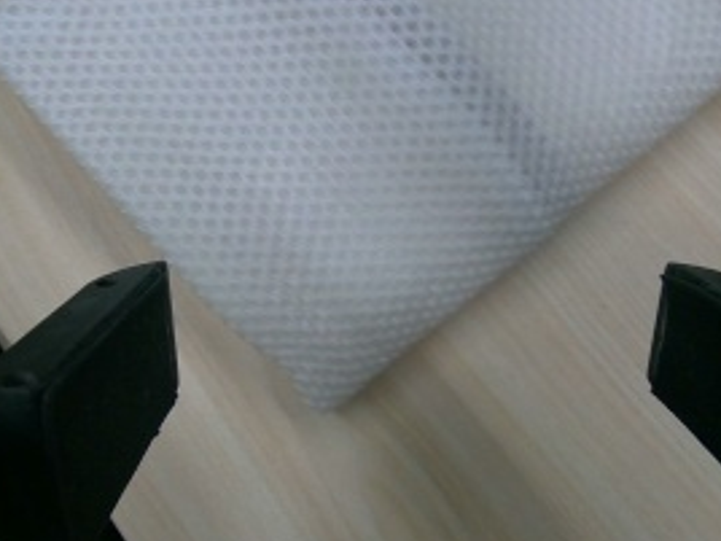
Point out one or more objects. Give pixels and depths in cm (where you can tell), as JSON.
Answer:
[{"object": "white mesh cloth", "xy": [386, 135]}, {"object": "table", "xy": [625, 378], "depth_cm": 16.2}]

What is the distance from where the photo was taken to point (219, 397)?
17.2 centimetres

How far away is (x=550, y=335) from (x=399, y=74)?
3.28 inches

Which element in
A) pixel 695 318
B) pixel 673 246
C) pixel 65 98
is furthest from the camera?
pixel 673 246

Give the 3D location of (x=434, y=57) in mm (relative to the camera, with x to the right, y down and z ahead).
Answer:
(19, -56, 152)

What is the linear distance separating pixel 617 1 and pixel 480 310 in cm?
9.5

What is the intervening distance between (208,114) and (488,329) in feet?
0.32

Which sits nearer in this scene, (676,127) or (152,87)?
(152,87)

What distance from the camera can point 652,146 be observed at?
0.555ft

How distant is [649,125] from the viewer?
162 mm

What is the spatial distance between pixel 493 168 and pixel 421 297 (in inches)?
1.55

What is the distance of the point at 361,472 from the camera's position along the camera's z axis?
0.537 ft

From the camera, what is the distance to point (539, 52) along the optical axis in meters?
0.16

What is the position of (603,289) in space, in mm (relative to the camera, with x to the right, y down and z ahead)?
(69, 5, 166)

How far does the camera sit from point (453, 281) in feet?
0.52

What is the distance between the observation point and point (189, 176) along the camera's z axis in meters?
0.15

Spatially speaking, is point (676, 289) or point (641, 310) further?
point (641, 310)

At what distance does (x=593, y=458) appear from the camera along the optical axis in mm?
159
